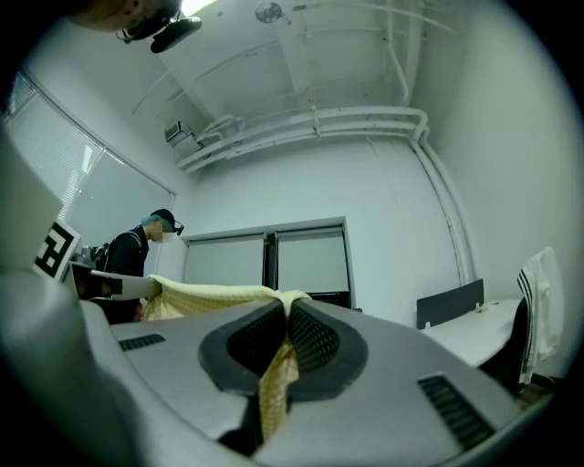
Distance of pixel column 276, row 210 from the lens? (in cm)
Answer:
Approximately 139.2 cm.
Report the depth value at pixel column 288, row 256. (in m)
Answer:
Pixel column 288, row 256 sits about 1.374 m away.
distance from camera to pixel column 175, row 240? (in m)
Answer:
Around 1.585 m.
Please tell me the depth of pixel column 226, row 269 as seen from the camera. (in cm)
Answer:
Around 144.7 cm.
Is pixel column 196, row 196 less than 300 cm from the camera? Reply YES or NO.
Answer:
YES.
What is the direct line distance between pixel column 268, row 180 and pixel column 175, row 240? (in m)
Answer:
Looks like 1.525 m.
